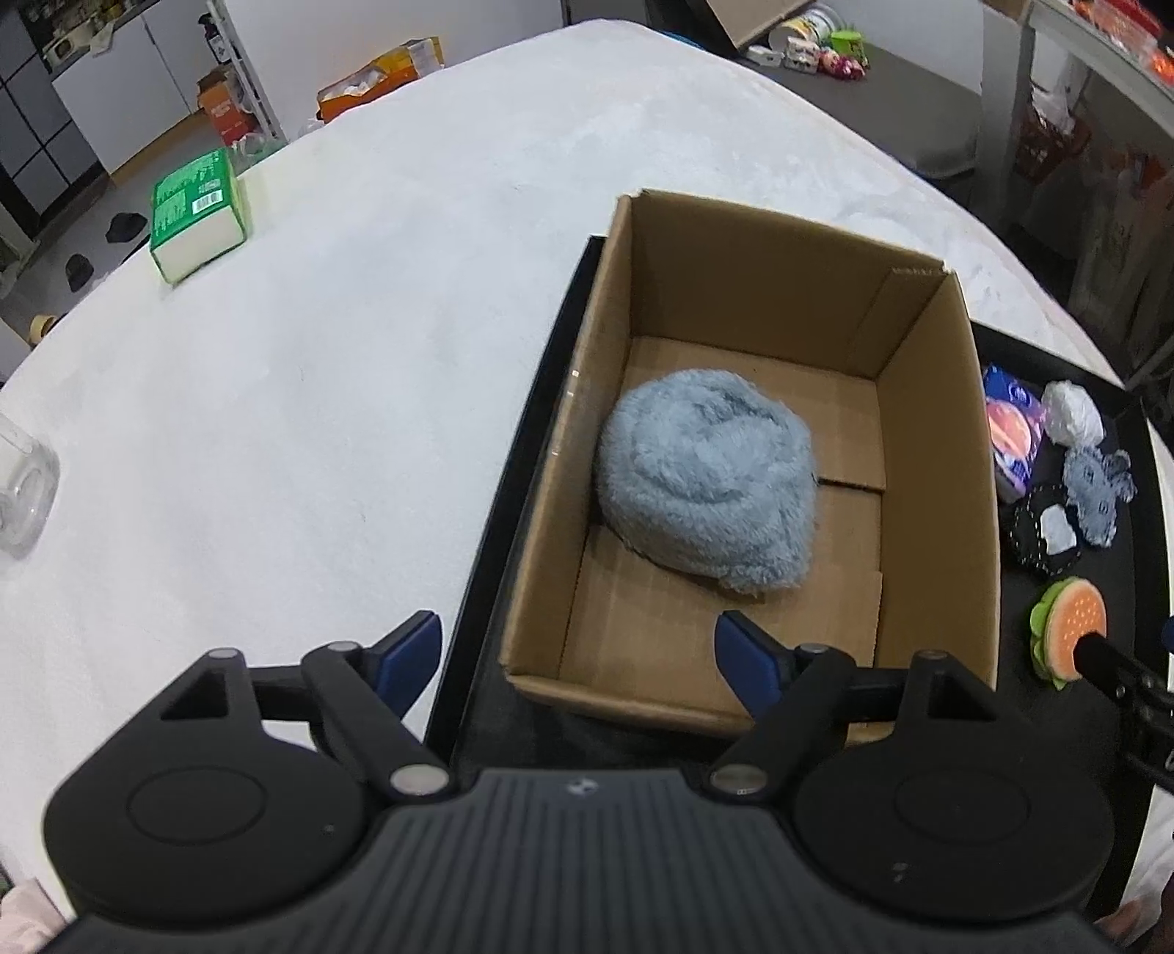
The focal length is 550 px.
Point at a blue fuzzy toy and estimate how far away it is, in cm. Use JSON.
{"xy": [703, 465], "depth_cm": 17.3}
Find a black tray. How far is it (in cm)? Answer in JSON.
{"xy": [483, 723], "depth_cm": 21.7}
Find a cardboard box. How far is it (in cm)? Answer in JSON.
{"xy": [853, 329], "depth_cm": 23.2}
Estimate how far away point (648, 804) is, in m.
0.056
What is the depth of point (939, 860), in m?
0.039
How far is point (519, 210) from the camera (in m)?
0.353
